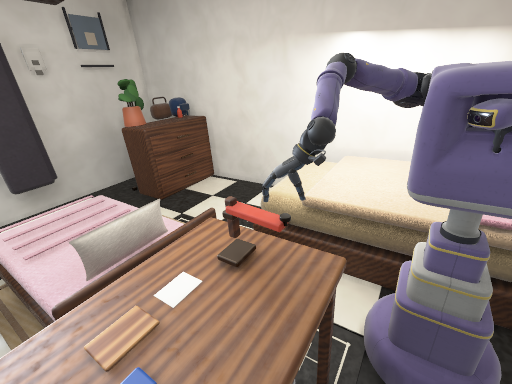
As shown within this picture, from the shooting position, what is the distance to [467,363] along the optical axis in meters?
1.035

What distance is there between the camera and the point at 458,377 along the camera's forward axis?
3.484 feet

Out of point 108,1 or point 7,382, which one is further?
point 108,1

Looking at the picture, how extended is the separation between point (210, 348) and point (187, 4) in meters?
3.902

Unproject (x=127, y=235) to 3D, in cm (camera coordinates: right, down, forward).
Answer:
(-75.2, 25.5, 146.2)

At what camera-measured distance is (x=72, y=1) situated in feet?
10.643

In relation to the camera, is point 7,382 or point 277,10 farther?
point 277,10

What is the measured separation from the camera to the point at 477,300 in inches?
37.57

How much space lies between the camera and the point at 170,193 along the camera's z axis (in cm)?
347.9

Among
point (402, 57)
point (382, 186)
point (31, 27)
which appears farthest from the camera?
point (31, 27)

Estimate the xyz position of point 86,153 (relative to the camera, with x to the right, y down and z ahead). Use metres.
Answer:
(-2.500, -0.568, 3.683)

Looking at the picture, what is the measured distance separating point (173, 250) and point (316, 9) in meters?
2.656

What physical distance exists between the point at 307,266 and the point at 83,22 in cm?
430.2

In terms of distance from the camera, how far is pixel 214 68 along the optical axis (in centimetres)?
337.5

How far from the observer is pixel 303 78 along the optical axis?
2.783 metres

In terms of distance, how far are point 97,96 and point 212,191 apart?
222.3 cm

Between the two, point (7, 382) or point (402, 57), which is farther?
point (402, 57)

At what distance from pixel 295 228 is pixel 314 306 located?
1.353m

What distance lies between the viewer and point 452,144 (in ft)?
2.581

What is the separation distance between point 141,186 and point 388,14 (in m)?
3.416

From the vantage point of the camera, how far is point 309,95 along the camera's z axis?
281.9 cm

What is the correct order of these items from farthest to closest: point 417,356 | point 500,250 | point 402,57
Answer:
1. point 402,57
2. point 500,250
3. point 417,356

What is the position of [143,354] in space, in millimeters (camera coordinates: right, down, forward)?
(-294, 425, 654)
